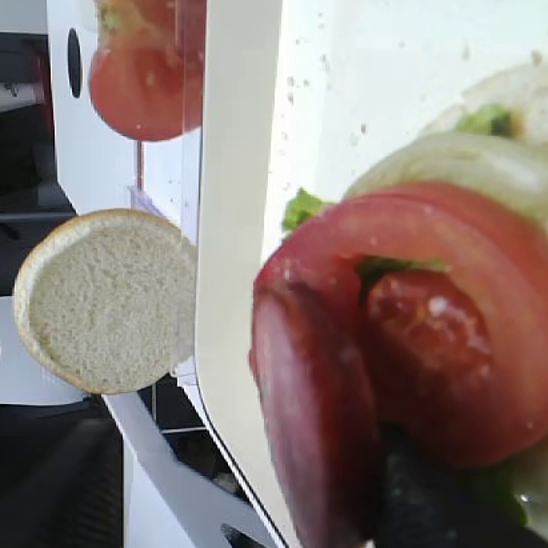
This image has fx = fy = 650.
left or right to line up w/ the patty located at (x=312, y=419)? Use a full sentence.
To bring the tool in line with the patty located at (x=312, y=419), nudge it right.

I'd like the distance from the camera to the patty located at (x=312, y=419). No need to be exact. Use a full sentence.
The patty located at (x=312, y=419) has a depth from the camera of 109 mm.

